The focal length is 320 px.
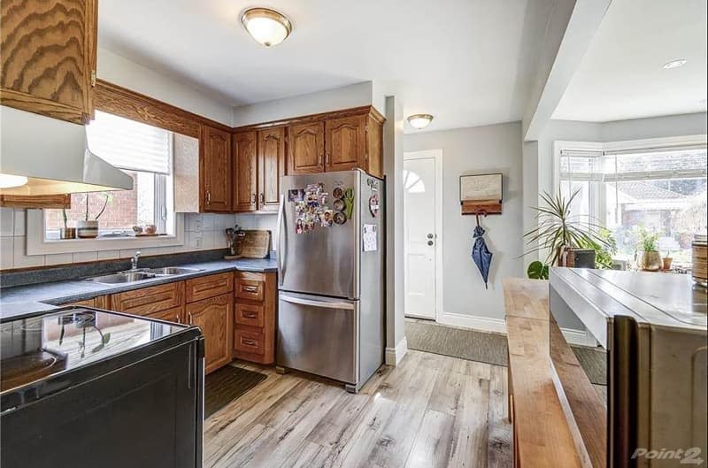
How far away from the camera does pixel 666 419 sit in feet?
1.46

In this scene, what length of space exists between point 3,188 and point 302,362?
6.82 feet

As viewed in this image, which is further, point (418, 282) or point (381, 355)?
point (418, 282)

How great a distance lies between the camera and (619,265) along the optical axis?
100cm

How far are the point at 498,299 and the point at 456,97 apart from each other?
234 centimetres

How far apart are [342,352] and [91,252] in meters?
1.99

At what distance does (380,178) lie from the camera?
2.94m

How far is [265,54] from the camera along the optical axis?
230 cm

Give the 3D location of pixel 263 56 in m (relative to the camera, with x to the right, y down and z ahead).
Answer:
(-0.66, -1.28, 2.33)

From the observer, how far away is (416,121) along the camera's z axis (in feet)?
11.3

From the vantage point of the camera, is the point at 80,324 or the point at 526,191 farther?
the point at 526,191

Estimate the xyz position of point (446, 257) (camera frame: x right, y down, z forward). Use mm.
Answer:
(1176, 304, 4098)

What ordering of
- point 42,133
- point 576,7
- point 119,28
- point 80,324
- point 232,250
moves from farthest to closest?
point 232,250 → point 119,28 → point 576,7 → point 80,324 → point 42,133

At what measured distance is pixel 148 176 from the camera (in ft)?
9.29

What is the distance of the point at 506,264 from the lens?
3.79 meters

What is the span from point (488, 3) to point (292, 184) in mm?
1760

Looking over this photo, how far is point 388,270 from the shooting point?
116 inches

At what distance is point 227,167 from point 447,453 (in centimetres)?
301

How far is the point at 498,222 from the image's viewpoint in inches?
150

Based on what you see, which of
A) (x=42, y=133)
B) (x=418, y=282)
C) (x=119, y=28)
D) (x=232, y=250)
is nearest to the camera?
(x=42, y=133)

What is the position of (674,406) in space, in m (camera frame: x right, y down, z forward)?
(0.44, 0.24, 0.44)

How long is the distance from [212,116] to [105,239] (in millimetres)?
1467
